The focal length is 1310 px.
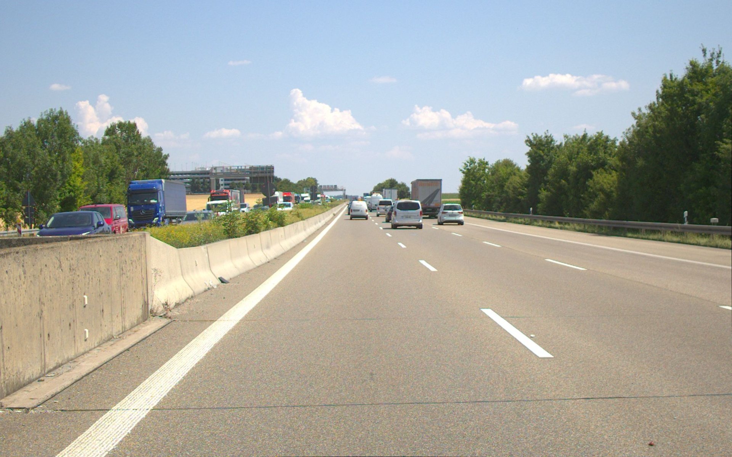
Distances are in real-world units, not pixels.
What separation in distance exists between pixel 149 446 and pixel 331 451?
1.19m

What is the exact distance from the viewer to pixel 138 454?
8.08 meters

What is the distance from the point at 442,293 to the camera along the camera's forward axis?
2305 cm

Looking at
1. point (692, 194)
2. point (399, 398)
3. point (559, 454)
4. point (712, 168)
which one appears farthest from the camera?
point (692, 194)

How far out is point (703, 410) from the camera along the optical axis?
994 cm

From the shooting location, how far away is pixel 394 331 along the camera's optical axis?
15974 millimetres

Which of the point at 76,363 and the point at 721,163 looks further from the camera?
the point at 721,163

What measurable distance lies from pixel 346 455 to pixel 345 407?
1956 millimetres

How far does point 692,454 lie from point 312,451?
7.81ft

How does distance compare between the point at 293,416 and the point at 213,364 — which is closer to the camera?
the point at 293,416

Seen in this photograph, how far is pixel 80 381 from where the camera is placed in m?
11.2

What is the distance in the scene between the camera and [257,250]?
31880 millimetres

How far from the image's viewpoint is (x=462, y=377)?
1180 centimetres

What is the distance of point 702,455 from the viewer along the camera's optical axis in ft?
26.5

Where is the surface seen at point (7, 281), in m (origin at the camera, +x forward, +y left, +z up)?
(9.87, 2.69, -0.43)

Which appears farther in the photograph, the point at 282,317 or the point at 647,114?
the point at 647,114

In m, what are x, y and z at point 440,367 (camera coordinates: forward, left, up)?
(12.54, -0.74, -1.37)

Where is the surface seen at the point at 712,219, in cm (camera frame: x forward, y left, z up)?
(6165, -1647, 21)

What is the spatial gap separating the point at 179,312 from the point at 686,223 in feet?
170

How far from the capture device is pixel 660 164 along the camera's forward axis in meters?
70.1

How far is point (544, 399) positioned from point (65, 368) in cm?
429

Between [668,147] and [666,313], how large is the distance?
5158 cm

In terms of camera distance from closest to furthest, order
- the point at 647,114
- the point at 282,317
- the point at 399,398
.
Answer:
1. the point at 399,398
2. the point at 282,317
3. the point at 647,114
